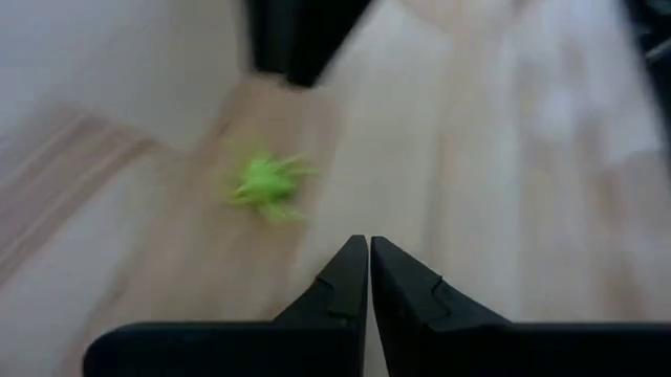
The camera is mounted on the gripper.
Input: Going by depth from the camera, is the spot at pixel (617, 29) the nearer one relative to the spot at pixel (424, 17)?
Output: no
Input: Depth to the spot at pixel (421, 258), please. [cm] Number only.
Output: 12.4
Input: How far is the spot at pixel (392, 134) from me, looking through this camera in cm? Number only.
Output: 14.5
